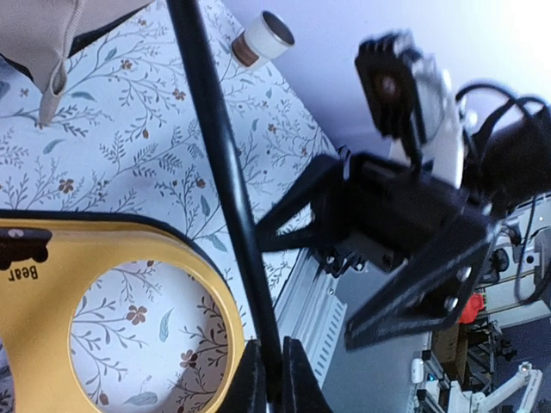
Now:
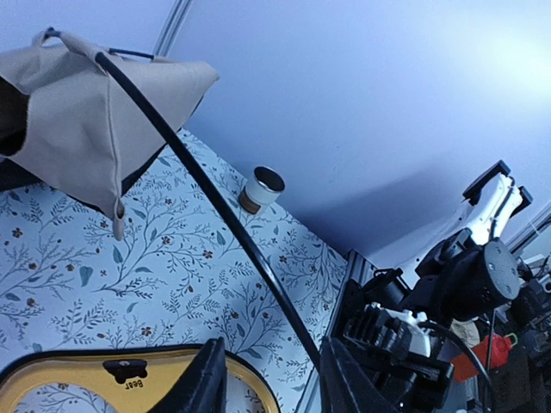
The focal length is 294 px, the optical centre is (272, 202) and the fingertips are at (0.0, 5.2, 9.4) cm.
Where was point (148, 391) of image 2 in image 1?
[45, 286]
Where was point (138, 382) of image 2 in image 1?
[30, 269]
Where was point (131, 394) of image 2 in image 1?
[16, 290]
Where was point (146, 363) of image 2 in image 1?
[51, 236]
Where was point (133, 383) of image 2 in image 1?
[22, 270]
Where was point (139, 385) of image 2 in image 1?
[32, 276]
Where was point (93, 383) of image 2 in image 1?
out of view
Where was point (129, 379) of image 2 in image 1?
[17, 264]
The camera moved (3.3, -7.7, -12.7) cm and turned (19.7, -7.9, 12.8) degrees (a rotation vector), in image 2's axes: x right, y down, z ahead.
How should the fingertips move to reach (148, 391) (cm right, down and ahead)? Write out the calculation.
Same point in image 1: (45, 286)
Lens distortion: too large to triangulate
Estimated depth ≈ 25.0 cm
Right of the camera ≈ -13.3 cm
Down from the camera ≈ 20.1 cm
Offset = (right, down, depth) − fingertips = (-13.3, 20.1, 25.0) − (0.0, 5.2, 9.4) = (-13.3, 14.9, 15.6) cm
Is that point where the fingertips would close? no
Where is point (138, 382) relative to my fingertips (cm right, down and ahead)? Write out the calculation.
Same point in image 1: (30, 269)
Lens distortion: too large to triangulate
Estimated depth ≈ 25.1 cm
Right of the camera ≈ -14.4 cm
Down from the camera ≈ 19.2 cm
Offset = (right, down, depth) − fingertips = (-14.4, 19.2, 25.1) − (0.0, 5.2, 9.4) = (-14.4, 14.0, 15.7) cm
Is that point where the fingertips would close? no
